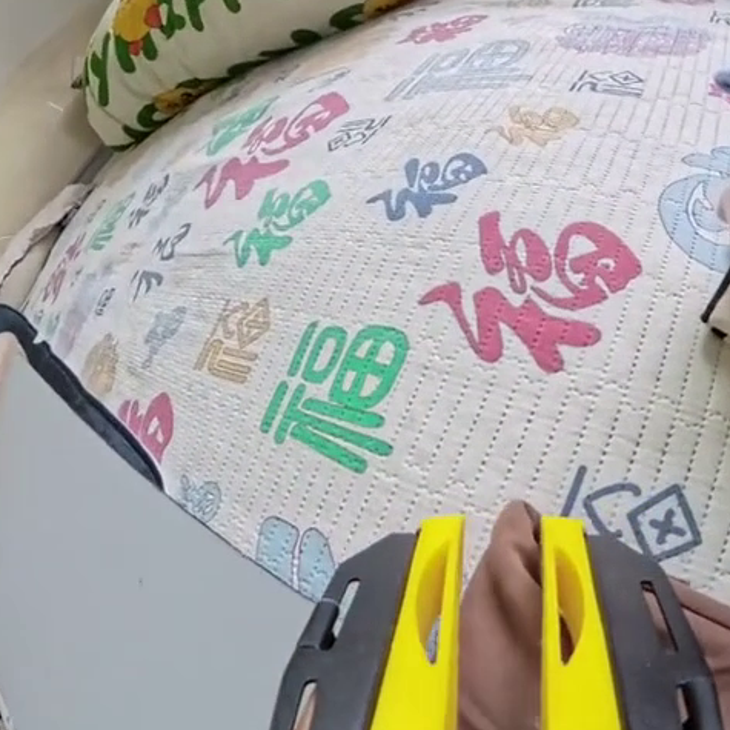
Query: Estimate how far from the lens the spot at pixel <681, 337> is. In millimetres, please.
Result: 195 millimeters.
Query: Which one is more distant from the lens: the spot at pixel <629, 729> or the spot at pixel <447, 132>?
Result: The spot at pixel <447, 132>.
Query: Which one is more in the foreground, the spot at pixel <706, 541> or the spot at pixel <222, 451>?
Result: The spot at pixel <706, 541>.
Query: What's the distance from my viewpoint to the spot at pixel <495, 297> (millimetres)?
Result: 264 millimeters.
Query: Where along the depth axis is the spot at pixel <449, 326>, counting from the camera (millimetres)?
Result: 269 millimeters.
